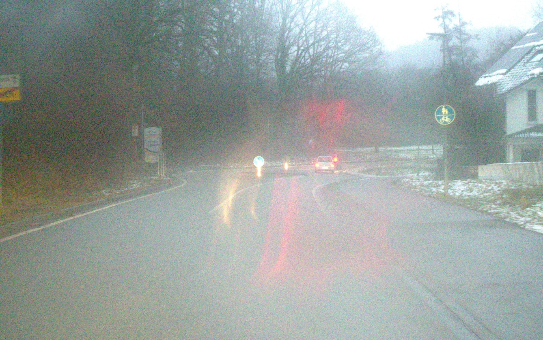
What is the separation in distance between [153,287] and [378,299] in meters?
2.50

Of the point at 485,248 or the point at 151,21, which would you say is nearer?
the point at 485,248

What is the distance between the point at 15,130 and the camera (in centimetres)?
2642

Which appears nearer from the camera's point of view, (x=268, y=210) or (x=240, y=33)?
(x=268, y=210)

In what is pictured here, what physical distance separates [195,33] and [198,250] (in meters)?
46.8

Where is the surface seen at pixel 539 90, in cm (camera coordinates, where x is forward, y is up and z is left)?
(6020, 469, -1676)

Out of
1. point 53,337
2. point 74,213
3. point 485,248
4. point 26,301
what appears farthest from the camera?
point 74,213

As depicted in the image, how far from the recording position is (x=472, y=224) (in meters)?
19.9

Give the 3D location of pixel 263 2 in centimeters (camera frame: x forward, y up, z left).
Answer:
(2166, 363, 14)

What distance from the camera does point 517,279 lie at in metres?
11.6

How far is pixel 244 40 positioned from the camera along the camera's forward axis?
60.2m

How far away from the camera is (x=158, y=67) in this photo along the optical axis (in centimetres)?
5351

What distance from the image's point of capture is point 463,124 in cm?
2919

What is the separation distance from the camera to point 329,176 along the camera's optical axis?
78.7 m

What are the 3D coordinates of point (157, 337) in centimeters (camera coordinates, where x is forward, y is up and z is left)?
(802, -140, 93)

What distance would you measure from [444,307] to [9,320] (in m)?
4.16

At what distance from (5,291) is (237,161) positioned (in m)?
44.5

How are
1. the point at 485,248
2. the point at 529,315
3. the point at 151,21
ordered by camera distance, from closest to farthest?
the point at 529,315, the point at 485,248, the point at 151,21

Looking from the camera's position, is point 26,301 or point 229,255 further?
point 229,255

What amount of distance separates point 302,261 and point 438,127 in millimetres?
16507

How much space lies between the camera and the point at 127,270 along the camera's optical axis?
12.7 meters

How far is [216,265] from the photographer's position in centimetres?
1297

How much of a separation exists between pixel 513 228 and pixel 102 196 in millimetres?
15519
